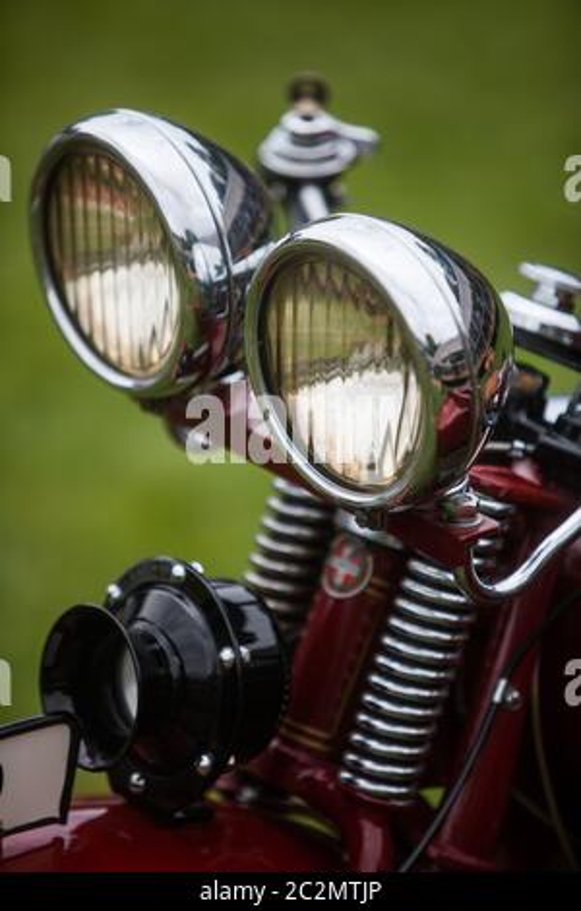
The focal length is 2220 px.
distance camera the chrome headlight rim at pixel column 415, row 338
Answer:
116.5 cm
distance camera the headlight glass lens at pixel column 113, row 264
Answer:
139.5 cm
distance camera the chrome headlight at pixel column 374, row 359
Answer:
121.3 cm
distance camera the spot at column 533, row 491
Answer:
133.3 cm
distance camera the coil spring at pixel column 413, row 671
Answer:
135.6 cm
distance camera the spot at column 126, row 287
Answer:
138.8 cm
